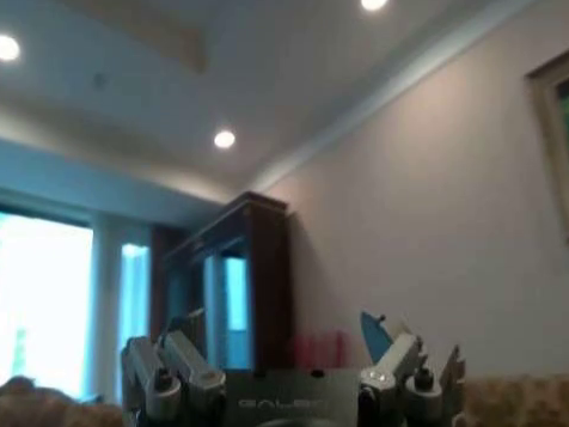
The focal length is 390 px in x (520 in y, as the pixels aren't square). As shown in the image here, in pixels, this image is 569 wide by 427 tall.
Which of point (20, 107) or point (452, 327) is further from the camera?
point (20, 107)

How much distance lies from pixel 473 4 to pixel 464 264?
3.681ft

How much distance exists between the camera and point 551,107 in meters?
1.90

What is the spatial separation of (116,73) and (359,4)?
158.0cm

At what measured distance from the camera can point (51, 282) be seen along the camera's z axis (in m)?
3.67

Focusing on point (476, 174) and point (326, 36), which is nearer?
point (476, 174)

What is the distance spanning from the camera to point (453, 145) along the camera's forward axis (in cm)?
226.4

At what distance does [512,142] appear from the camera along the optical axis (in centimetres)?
203.1

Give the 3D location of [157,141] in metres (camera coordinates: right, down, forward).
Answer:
(-1.076, -0.454, 3.205)

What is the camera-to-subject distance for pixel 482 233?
2.08 meters

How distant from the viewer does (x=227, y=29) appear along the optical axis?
232.3 centimetres

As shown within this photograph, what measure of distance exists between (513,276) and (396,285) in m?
0.64

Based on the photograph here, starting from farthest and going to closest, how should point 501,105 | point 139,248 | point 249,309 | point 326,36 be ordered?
point 139,248, point 249,309, point 326,36, point 501,105

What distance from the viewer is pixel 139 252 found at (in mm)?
4273

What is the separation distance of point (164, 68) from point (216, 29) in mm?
407

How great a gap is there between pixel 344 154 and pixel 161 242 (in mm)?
2475

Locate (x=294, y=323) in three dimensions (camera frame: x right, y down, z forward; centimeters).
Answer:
(7.3, 63.3, 302.4)

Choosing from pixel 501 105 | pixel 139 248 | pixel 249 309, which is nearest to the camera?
pixel 501 105

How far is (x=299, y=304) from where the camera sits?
9.917 ft

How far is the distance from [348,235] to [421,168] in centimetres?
61.0

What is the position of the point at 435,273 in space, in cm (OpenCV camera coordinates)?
(84.2, 24.9, 223.9)

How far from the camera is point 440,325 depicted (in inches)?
85.48

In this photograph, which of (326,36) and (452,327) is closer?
(452,327)
